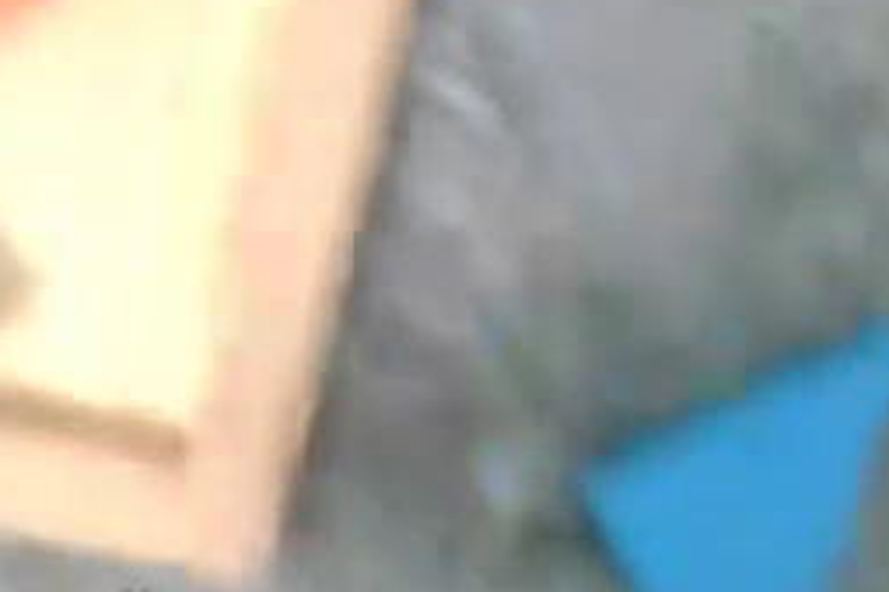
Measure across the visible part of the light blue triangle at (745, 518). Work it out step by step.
Physical size ≈ 2.7 cm
Edge pixels: (579, 467), (850, 550)
Size in pixels = √((850 - 579)² + (550 - 467)²) = 283 px
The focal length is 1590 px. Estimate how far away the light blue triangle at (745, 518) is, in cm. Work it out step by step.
Distance = focal length × physical size / size in pixels = 1590 × 2.7 / 283 = 15.2 cm
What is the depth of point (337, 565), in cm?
16.5
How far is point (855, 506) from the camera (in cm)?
16.4
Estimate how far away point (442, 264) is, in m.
0.159
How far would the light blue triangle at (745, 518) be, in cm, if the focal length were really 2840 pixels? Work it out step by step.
Distance = focal length × physical size / size in pixels = 2840 × 2.7 / 283 = 27.1 cm
